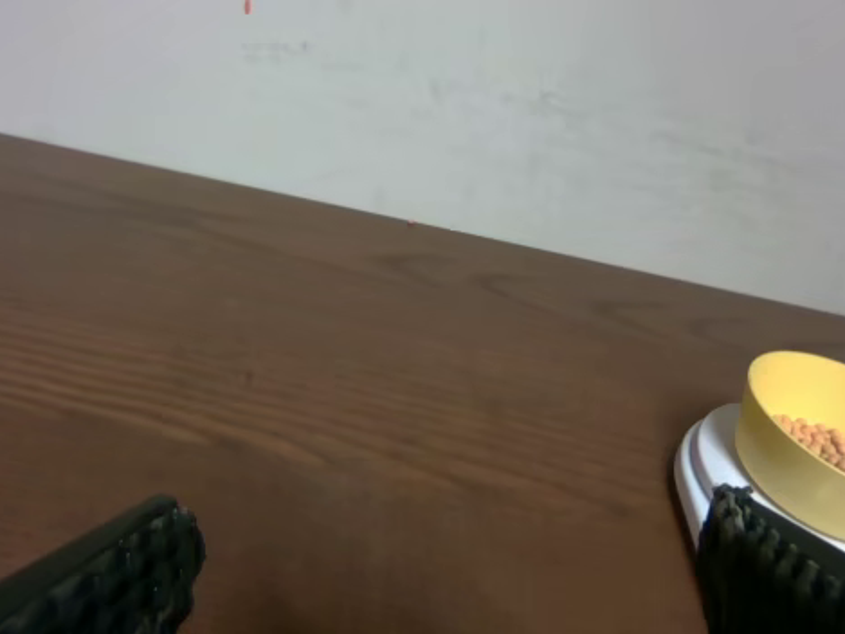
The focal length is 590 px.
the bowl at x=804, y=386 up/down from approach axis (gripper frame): 11.7 centimetres down
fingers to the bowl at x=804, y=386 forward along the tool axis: 23.3 centimetres
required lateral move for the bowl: right
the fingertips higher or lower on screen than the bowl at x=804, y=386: lower
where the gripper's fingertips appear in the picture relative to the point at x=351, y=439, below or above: below
